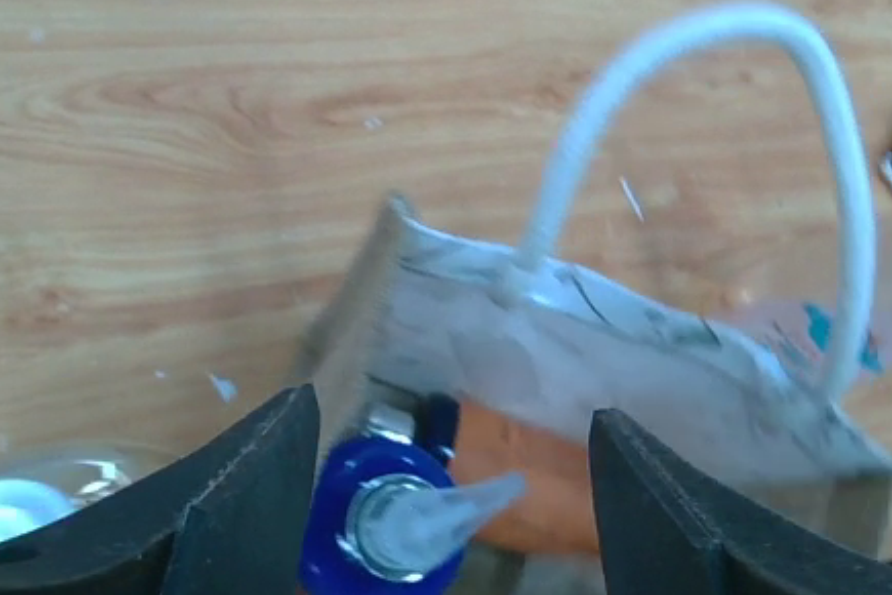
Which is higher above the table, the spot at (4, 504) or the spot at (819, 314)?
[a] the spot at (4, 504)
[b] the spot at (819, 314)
[a]

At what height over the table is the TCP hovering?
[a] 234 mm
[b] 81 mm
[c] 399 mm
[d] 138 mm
[a]

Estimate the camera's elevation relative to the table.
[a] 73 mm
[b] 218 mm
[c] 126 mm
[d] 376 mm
[d]

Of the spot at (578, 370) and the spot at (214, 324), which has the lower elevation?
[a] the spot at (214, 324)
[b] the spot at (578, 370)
[a]

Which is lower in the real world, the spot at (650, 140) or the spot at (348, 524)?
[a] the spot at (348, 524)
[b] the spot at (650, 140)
[b]

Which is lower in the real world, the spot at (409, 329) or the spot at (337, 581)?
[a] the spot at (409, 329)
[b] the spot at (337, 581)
[a]

